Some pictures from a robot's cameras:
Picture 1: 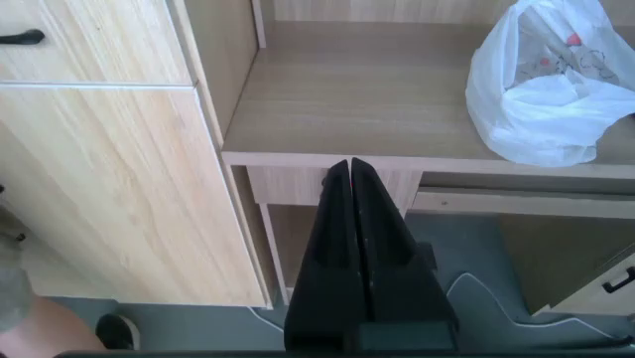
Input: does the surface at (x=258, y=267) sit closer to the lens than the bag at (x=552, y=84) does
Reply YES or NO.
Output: NO
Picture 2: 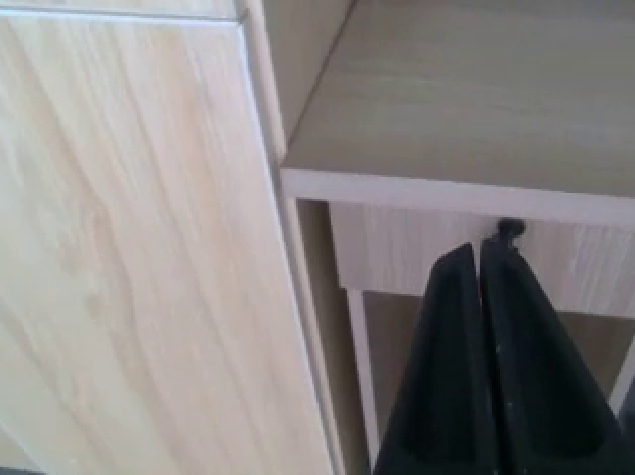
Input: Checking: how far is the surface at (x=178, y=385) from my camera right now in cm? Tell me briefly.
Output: The surface at (x=178, y=385) appears at a camera distance of 71 centimetres.
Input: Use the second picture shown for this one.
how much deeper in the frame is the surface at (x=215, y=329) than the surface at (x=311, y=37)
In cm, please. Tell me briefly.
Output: The extra depth of the surface at (x=215, y=329) over the surface at (x=311, y=37) is 10 centimetres.
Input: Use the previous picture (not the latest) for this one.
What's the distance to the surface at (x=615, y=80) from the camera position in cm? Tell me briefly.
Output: The depth of the surface at (x=615, y=80) is 51 centimetres.
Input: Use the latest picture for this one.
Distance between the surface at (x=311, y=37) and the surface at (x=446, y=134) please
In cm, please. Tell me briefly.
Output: The straight-line distance between the surface at (x=311, y=37) and the surface at (x=446, y=134) is 13 centimetres.
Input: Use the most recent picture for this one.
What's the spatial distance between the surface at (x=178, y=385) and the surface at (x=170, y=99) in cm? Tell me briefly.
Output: Taking depth into account, the surface at (x=178, y=385) and the surface at (x=170, y=99) are 36 centimetres apart.
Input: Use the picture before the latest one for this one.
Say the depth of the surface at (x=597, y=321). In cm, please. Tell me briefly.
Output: The surface at (x=597, y=321) is at a depth of 102 centimetres.
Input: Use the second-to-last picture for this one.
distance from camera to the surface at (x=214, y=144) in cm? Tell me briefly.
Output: The distance between the lens and the surface at (x=214, y=144) is 46 centimetres.
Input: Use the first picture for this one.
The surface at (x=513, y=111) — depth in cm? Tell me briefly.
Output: The estimated depth of the surface at (x=513, y=111) from the camera is 43 centimetres.
